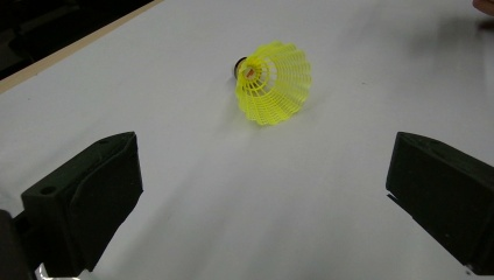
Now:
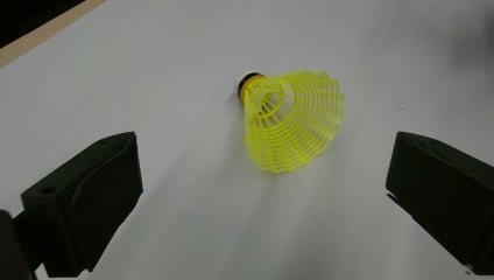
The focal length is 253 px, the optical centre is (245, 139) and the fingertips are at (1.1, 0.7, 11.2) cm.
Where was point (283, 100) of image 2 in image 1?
[269, 77]
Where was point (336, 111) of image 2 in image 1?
[306, 78]
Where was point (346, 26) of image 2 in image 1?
[327, 27]
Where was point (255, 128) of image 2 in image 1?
[246, 96]
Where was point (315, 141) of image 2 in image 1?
[292, 104]
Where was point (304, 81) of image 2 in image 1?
[281, 56]
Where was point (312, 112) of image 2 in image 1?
[290, 82]
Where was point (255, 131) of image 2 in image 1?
[246, 97]
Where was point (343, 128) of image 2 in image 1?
[314, 96]
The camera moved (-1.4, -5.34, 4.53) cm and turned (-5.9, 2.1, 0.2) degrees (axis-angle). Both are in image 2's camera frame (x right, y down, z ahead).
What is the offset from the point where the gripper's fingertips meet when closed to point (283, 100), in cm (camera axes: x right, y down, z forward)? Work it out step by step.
In image 1: (269, 77)
Lens distortion: small
With the camera's turn undone = (269, 77) rotated by (5.9, -2.1, -0.2) degrees = (260, 49)
Disparity in y = 49 − 100 = -51 px
Pixels from centre = 49 − 139 = -90 px
Depth = (focal length × move down − pixels from centre × move ahead) / disparity = (253 × (-5.34) − (-90) × 4.53) / (-51) = (-1351.02 − (-407.7)) / (-51) = -943.32 / (-51) = 18.5 cm
Right of the camera = (x − centre x) × depth / focal length = (283 − 245) × 18.5 / 253 = 2.8 cm
Down from the camera = (y − centre y) × depth / focal length = (100 − 139) × 18.5 / 253 = -2.9 cm
Offset = (right, down, depth) − fingertips = (2.8, -2.9, 18.5) − (1.1, 0.7, 11.2) = (1.7, -3.6, 7.3) cm
Would the fingertips close on that exact spot? no
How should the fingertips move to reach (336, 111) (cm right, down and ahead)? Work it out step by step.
In image 1: (306, 78)
Lens distortion: small
With the camera's turn undone = (306, 78) rotated by (5.9, -2.1, -0.2) degrees = (298, 50)
Disparity in y = 50 − 111 = -61 px
Pixels from centre = 50 − 139 = -89 px
Depth = (focal length × move down − pixels from centre × move ahead) / disparity = (253 × (-5.34) − (-89) × 4.53) / (-61) = (-1351.02 − (-403.17)) / (-61) = -947.85 / (-61) = 15.5 cm
Right of the camera = (x − centre x) × depth / focal length = (336 − 245) × 15.5 / 253 = 5.6 cm
Down from the camera = (y − centre y) × depth / focal length = (111 − 139) × 15.5 / 253 = -1.7 cm
Offset = (right, down, depth) − fingertips = (5.6, -1.7, 15.5) − (1.1, 0.7, 11.2) = (4.5, -2.4, 4.3) cm
Would the fingertips close on that exact spot? no
